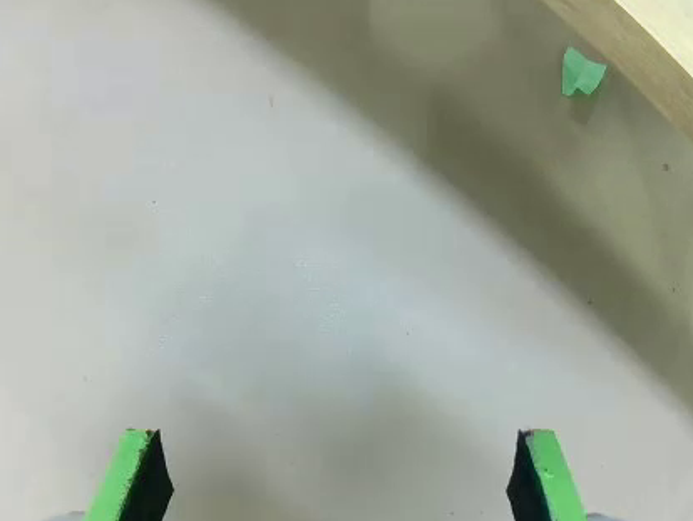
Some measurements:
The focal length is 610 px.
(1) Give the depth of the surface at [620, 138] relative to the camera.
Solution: 274 mm.
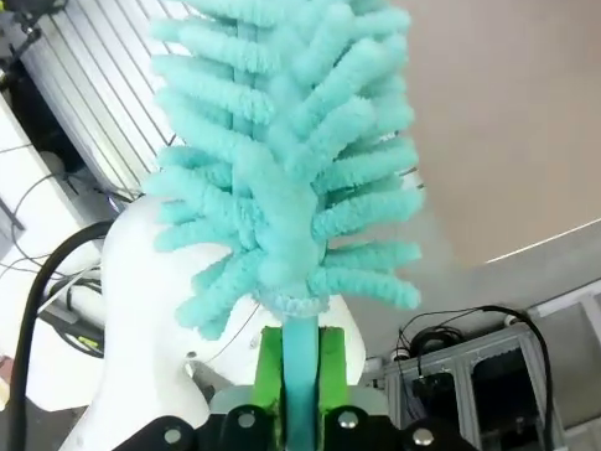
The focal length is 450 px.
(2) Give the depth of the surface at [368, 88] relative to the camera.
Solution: 101 mm.
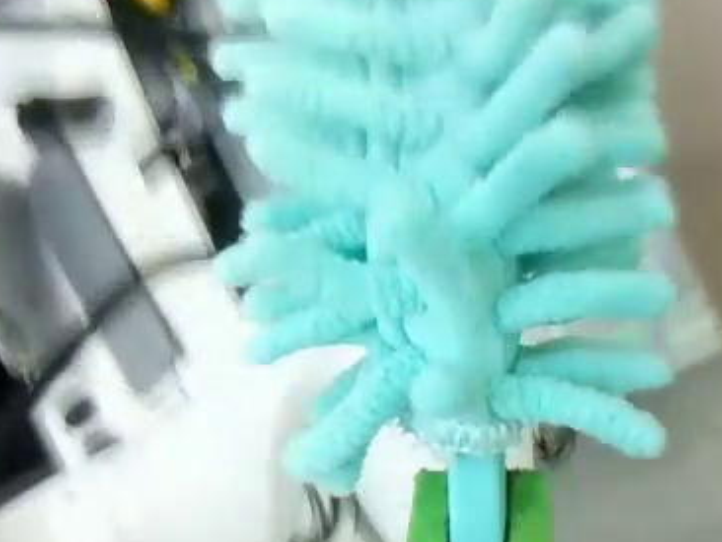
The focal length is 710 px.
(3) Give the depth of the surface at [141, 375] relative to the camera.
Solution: 992 mm.
